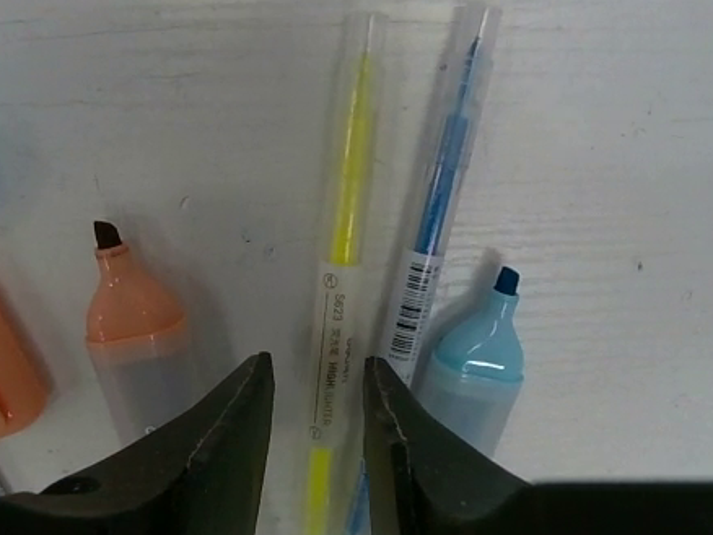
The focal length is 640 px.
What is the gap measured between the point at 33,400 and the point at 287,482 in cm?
6.8

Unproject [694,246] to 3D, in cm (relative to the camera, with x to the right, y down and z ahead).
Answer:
(8.4, -0.5, 16.0)

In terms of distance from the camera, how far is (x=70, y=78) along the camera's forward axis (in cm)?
13.7

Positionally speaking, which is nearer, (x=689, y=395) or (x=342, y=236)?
(x=342, y=236)

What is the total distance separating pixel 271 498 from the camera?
172mm

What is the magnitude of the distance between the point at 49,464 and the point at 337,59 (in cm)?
12.7

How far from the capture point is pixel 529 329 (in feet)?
0.54

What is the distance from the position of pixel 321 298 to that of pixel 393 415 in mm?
55

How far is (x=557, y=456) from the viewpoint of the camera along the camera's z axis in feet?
0.58

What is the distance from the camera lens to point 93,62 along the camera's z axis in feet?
0.45

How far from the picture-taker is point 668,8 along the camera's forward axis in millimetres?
143

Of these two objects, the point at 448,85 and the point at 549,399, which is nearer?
the point at 448,85

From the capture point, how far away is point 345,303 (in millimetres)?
155

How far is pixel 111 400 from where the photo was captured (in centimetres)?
15.0

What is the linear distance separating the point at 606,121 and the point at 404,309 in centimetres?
6.4

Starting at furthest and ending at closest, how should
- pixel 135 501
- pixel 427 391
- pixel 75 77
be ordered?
1. pixel 427 391
2. pixel 75 77
3. pixel 135 501

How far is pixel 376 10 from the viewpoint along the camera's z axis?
0.14m

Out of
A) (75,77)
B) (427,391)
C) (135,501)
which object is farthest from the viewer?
(427,391)

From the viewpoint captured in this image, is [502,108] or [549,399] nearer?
[502,108]

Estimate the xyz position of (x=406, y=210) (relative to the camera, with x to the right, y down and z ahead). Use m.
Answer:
(0.012, -0.013, 0.151)

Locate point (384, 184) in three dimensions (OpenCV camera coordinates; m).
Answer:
(0.007, -0.019, 0.149)

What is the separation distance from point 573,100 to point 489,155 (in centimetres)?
2.2

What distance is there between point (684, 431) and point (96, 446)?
0.16 m
